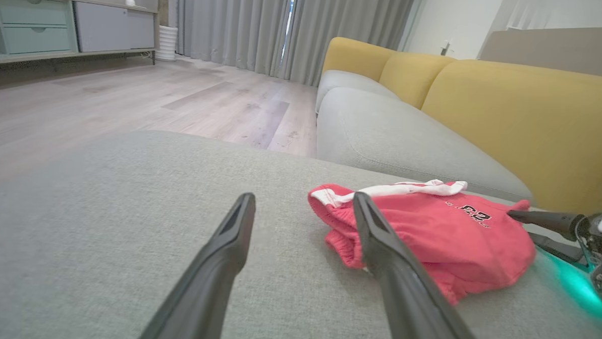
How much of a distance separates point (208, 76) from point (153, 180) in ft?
8.737

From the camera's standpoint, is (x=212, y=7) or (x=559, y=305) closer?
(x=559, y=305)

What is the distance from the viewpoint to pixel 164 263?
0.601ft

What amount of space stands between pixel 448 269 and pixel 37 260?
310 mm

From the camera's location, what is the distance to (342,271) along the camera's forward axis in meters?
0.208

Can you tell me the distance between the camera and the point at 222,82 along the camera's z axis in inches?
98.79

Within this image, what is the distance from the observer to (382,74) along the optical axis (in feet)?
8.420

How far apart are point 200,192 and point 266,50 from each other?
11.820 feet

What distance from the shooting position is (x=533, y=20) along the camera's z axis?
1.465m

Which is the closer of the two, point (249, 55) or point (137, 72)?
point (137, 72)

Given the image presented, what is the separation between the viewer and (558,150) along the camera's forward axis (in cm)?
66.4

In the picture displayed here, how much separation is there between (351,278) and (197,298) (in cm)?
17.1

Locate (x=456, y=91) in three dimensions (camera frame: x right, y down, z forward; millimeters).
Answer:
(790, -398, 1251)

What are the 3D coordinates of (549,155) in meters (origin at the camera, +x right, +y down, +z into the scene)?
(0.721, -0.041, 0.685)

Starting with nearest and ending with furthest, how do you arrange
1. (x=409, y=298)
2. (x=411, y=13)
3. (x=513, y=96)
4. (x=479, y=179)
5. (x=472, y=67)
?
(x=409, y=298) < (x=479, y=179) < (x=513, y=96) < (x=472, y=67) < (x=411, y=13)

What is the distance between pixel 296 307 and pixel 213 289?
13.1cm

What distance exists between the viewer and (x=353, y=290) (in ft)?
0.637

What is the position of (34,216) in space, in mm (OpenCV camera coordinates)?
(-231, 40, 202)

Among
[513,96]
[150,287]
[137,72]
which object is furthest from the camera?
[137,72]

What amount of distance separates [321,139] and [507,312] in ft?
2.864

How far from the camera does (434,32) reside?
236.4 cm

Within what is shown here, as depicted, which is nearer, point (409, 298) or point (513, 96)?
point (409, 298)

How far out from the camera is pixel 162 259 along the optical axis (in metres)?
0.186
